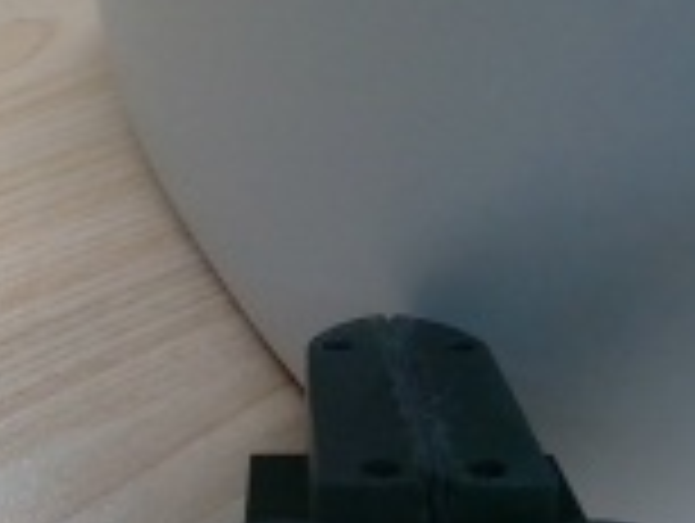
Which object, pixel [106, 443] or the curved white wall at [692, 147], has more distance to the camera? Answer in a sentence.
Pixel [106, 443] is more distant.
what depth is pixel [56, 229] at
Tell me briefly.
About 16.2 cm from the camera.
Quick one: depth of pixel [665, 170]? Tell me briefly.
Somewhere near 9.3 cm.
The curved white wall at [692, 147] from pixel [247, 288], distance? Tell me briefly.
Around 7.6 cm.
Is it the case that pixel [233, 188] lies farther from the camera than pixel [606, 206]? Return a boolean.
true
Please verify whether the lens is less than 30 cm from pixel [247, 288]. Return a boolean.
true
